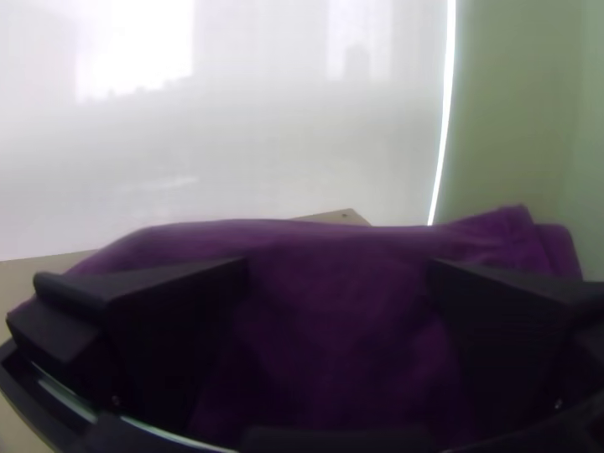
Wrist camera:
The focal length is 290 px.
What depth does the camera see pixel <525, 100> at in cm? Format: JSON
=> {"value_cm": 36.2}
Distance, pixel <218, 289> to pixel <113, 67> in cm? Format: JSON
=> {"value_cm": 43.4}
How much distance lies between pixel <283, 174> and pixel <510, 174>, point to point in cm? Format: JSON
=> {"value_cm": 43.1}
What's the camera depth reading for pixel <113, 67> in cm? Format: JSON
=> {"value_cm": 32.0}
